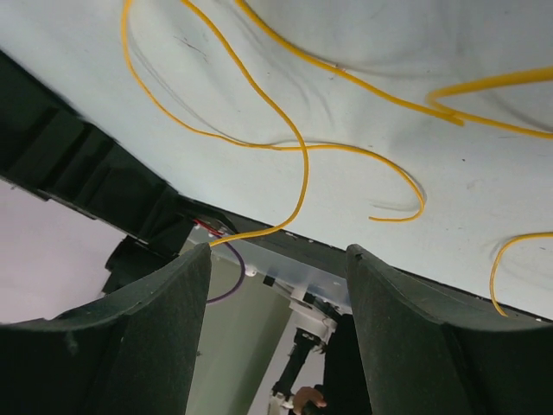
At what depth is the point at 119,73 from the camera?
0.201 m

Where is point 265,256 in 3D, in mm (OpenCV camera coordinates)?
(-26, 84, 608)

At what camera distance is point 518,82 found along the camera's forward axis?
0.096m

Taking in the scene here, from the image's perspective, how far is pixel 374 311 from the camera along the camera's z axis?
0.103 m

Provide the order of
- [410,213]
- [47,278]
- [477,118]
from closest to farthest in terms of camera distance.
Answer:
1. [477,118]
2. [410,213]
3. [47,278]

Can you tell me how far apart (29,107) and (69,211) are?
48.3cm

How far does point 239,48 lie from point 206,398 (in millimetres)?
2138

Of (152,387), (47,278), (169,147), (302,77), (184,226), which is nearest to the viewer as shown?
(152,387)

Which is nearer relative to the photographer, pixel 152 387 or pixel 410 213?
pixel 152 387

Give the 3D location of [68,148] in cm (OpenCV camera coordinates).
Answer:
(-19.5, -5.6, 30.9)

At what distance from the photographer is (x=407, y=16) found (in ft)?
0.305

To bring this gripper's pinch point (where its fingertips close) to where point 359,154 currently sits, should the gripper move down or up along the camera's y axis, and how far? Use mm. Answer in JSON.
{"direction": "up", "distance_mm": 44}

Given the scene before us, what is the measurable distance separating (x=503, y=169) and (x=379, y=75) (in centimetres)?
6.4

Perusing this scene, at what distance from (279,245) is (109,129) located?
245 mm

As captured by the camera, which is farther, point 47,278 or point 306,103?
point 47,278

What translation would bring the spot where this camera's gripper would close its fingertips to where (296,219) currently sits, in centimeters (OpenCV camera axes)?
(1.7, -0.8, 17.1)

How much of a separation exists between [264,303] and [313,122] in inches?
85.44

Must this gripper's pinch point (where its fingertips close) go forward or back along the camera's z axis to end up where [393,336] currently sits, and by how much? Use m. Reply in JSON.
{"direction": "back", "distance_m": 0.063}

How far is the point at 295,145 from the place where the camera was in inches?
7.47

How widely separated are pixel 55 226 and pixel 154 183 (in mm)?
406

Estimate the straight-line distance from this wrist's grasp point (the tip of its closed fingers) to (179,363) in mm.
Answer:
63

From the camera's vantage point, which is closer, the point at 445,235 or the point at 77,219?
the point at 445,235

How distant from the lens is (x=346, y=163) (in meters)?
0.183

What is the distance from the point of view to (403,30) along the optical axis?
0.097 metres

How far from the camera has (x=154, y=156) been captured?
337 mm

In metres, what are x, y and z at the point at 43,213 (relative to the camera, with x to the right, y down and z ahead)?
(-0.459, 0.009, 0.648)

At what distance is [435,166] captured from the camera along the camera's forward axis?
0.150 m
